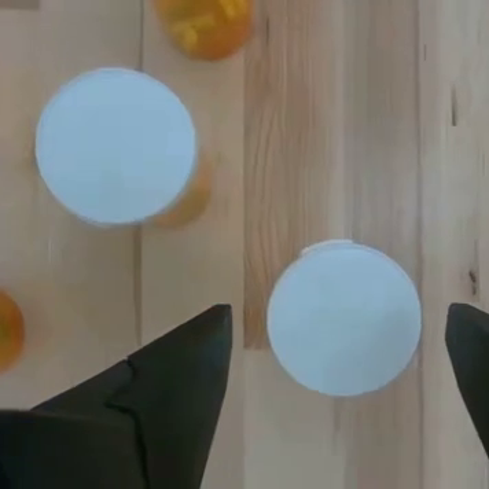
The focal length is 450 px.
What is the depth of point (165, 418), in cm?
6.7
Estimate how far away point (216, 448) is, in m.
0.191
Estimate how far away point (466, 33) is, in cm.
20.0
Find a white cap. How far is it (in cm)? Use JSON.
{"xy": [344, 315], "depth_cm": 12.8}
